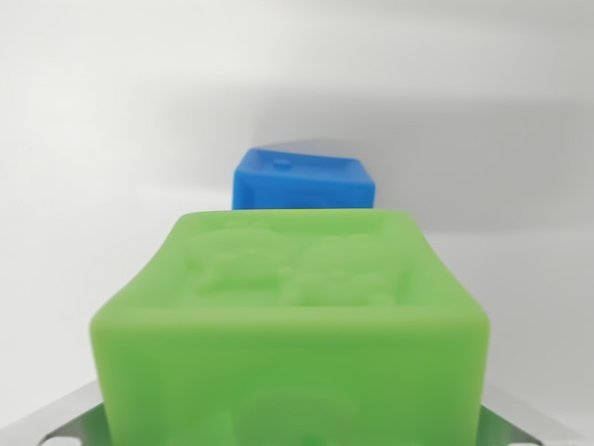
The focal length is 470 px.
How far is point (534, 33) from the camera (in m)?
0.210
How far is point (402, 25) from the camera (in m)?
0.209
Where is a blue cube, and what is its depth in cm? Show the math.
Position in the image: (271, 180)
Edge pixels: (234, 178), (370, 178)
Apparent size = 370 - 234 = 136 px
True size ~ 5.4 cm
Depth = focal length * true size / apparent size = 470 * 5.4 / 136 = 18.7 cm
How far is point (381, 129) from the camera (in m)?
0.222
